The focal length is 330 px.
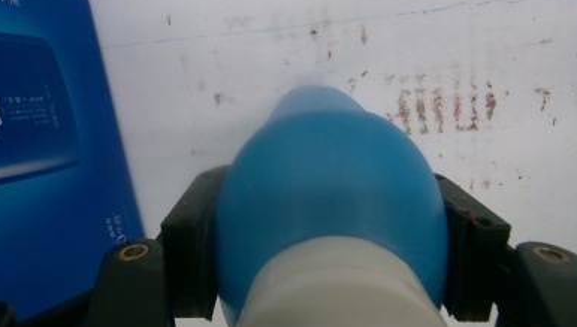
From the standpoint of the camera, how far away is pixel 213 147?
0.758 feet

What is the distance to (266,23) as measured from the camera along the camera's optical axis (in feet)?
0.69

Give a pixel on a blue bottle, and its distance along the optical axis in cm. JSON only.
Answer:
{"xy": [331, 191], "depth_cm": 7.1}

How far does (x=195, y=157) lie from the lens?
23.3cm

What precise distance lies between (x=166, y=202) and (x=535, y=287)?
230 millimetres

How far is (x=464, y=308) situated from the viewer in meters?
0.08

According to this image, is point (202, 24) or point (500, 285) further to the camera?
point (202, 24)

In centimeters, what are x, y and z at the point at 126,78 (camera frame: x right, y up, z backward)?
(-11.1, 5.8, -22.1)

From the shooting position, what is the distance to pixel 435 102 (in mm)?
219

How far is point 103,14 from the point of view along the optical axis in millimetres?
212

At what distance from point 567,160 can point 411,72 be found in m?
0.13

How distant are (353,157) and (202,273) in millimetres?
44

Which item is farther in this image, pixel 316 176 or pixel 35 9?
pixel 35 9

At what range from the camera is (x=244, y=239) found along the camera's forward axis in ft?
0.24

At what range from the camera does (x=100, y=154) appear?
20.6cm

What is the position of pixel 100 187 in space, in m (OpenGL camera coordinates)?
(-0.119, -0.015, -0.204)

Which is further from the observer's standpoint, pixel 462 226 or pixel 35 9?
pixel 35 9

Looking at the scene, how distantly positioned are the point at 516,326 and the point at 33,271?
0.19 m
